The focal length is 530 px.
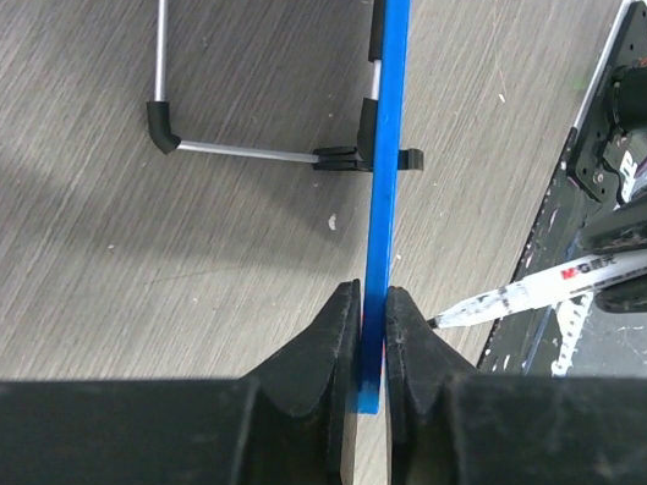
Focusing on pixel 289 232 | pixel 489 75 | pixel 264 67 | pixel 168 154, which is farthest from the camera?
pixel 489 75

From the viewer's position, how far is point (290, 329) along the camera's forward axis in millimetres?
338

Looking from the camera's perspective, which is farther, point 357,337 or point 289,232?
point 289,232

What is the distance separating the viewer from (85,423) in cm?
3.5

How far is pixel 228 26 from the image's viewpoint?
291mm

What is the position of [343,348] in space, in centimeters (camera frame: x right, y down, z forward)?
(0.4, 1.9, 9.6)

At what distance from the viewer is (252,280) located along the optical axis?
0.32 metres

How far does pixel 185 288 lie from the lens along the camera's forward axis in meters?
0.30

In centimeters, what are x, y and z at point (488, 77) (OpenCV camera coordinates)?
(13.0, -13.0, 40.1)

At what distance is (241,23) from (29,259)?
0.16 meters

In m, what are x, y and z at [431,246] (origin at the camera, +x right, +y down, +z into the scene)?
(0.082, 0.003, 0.393)

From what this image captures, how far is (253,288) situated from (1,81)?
160 mm

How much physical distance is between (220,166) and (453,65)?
0.635 feet

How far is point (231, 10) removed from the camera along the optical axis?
0.29 m

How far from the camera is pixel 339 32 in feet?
1.07

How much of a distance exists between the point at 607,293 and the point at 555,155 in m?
0.36

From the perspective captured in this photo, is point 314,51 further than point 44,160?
Yes

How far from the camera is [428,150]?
14.91 inches

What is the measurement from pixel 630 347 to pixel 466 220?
1.059 feet

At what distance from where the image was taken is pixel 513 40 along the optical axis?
0.41m

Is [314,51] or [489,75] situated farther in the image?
[489,75]

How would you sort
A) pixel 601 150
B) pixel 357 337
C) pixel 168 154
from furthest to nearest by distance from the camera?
pixel 601 150 → pixel 168 154 → pixel 357 337

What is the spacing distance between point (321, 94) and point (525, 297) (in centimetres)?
21.5
